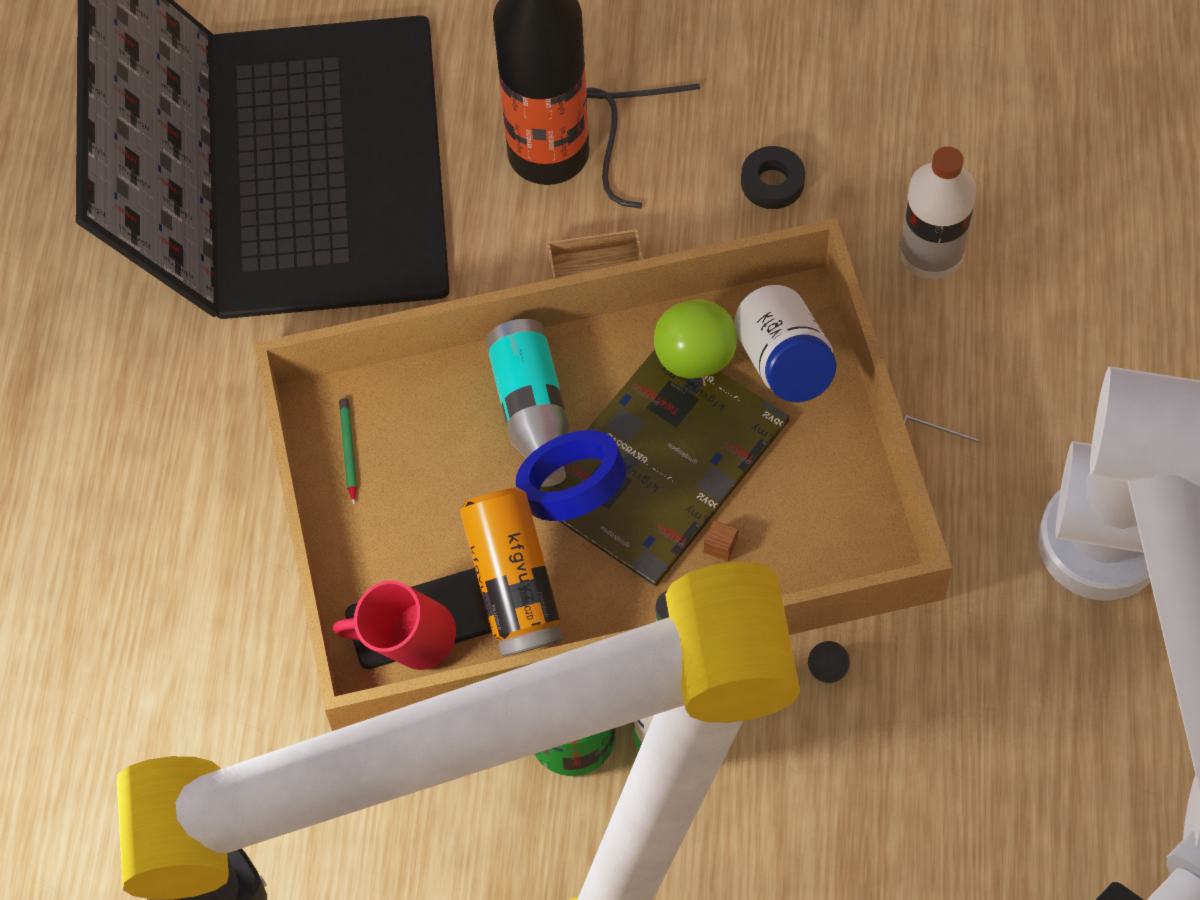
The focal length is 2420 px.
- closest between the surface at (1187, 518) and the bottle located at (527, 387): the surface at (1187, 518)
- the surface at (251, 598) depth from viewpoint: 7.7 ft
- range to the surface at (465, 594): 7.7 ft
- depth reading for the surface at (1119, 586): 7.6 ft
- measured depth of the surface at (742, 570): 4.9 ft
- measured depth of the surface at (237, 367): 8.1 ft
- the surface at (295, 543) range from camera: 7.6 ft
